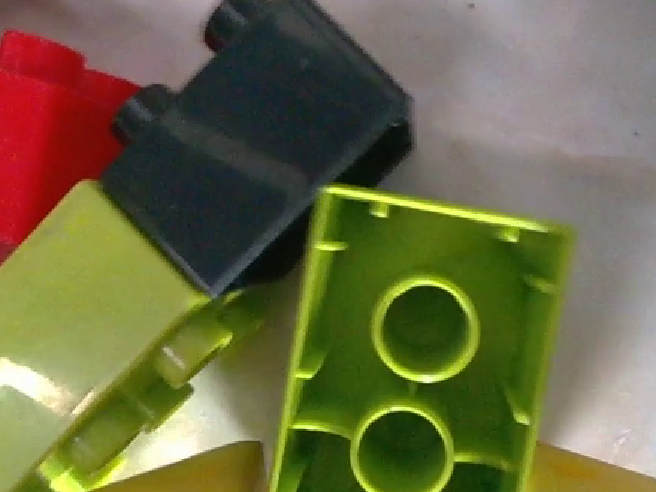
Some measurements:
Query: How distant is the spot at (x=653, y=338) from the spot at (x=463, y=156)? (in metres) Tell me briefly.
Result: Going straight from the spot at (x=463, y=156) to the spot at (x=653, y=338) covers 0.041 m.
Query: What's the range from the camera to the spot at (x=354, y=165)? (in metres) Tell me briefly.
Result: Seen from the camera, the spot at (x=354, y=165) lies at a depth of 0.065 m.
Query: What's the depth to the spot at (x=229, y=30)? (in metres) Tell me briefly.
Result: In camera coordinates, the spot at (x=229, y=30) has a depth of 0.066 m.
